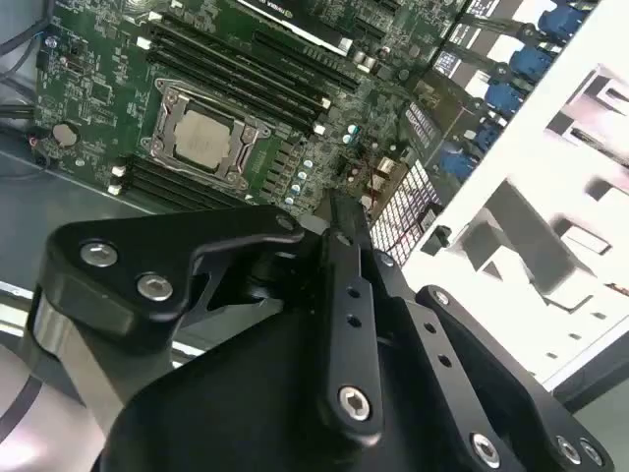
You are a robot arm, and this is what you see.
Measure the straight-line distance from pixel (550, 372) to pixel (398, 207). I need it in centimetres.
39.1 cm
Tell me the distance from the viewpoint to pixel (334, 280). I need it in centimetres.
9.7 cm
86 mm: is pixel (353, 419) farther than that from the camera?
no
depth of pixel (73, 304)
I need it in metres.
0.071 m
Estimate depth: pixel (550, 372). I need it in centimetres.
51.7 cm
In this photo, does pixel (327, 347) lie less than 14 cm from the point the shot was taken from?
yes
